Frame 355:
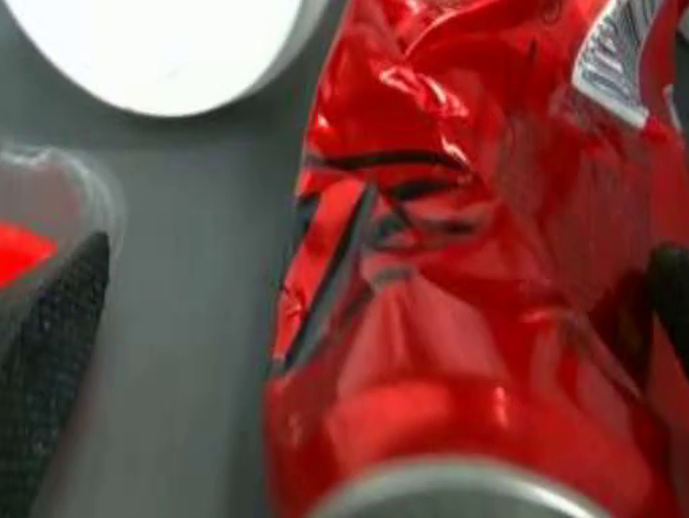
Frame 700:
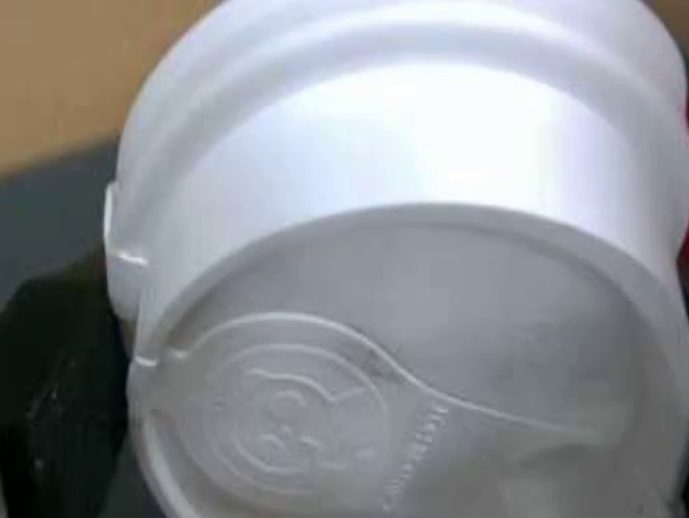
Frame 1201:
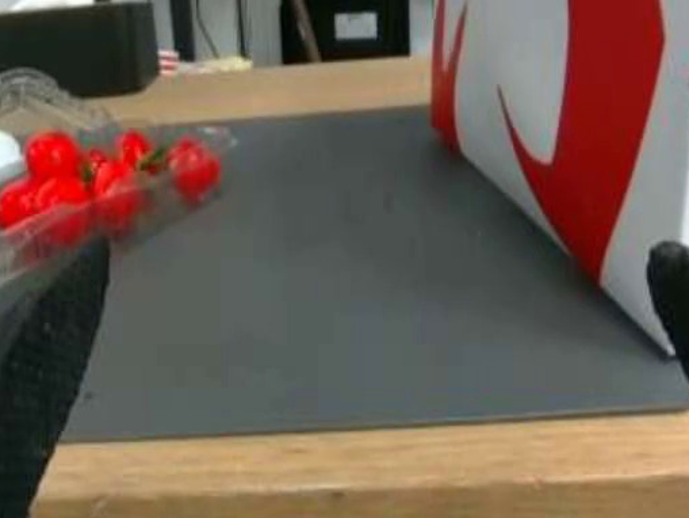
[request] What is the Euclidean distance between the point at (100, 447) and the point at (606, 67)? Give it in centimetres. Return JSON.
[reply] {"answer_cm": 21.9}
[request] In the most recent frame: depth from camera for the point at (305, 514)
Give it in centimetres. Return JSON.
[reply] {"answer_cm": 21.1}
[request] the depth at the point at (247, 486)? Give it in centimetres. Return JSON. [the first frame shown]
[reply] {"answer_cm": 13.1}
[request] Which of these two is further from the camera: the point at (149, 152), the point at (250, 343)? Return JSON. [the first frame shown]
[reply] {"answer": "point at (149, 152)"}
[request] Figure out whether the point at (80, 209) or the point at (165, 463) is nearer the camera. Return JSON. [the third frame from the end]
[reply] {"answer": "point at (165, 463)"}
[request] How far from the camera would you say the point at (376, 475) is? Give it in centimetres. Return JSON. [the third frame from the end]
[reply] {"answer_cm": 8.6}
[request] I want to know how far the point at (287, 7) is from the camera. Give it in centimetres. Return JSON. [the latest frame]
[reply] {"answer_cm": 270.2}
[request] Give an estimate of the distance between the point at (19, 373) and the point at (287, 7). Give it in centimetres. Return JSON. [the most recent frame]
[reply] {"answer_cm": 273.8}
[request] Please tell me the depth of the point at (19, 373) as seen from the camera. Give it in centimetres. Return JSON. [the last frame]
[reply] {"answer_cm": 8.9}
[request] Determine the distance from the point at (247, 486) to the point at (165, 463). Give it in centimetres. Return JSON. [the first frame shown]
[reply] {"answer_cm": 1.7}
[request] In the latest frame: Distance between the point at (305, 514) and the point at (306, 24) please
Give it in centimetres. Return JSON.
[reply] {"answer_cm": 260.4}
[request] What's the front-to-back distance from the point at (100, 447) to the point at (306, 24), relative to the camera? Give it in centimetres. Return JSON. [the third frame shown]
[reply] {"answer_cm": 245.7}
